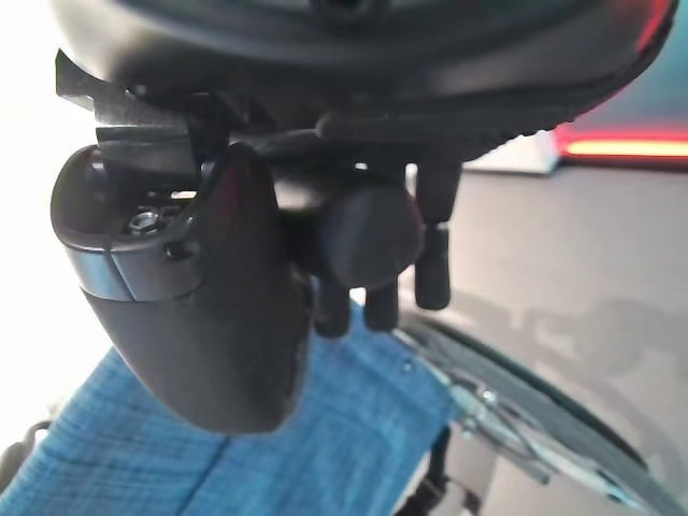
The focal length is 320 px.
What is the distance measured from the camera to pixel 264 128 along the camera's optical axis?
74mm

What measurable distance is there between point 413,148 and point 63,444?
0.547 feet

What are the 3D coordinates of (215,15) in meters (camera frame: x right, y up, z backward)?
(-0.017, 0.033, -0.042)

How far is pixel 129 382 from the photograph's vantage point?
137mm

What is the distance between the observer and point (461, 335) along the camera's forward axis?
0.604ft

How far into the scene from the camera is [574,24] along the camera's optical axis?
45 millimetres

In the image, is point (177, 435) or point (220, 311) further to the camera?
point (177, 435)

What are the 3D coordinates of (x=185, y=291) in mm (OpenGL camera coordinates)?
(-29, -4, -60)

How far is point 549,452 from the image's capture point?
204 millimetres

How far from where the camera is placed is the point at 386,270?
3.33 inches

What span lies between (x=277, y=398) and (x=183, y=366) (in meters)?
0.027

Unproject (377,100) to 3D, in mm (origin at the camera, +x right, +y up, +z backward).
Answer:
(6, 28, -54)

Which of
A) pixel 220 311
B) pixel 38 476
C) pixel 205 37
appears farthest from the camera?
pixel 38 476

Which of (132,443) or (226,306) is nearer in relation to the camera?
(226,306)

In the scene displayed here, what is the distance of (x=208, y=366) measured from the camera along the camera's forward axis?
71 mm

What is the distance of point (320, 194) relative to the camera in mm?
76

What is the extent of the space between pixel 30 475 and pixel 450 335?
20.4 centimetres

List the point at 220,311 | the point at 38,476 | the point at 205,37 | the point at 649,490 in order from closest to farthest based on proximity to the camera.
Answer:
the point at 205,37
the point at 220,311
the point at 38,476
the point at 649,490

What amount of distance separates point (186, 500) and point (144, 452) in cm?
3.0

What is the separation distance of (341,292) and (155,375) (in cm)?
5.8

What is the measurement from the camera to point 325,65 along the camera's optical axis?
0.047 meters

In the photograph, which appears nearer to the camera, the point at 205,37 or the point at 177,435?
the point at 205,37

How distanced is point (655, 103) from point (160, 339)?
2.038 ft
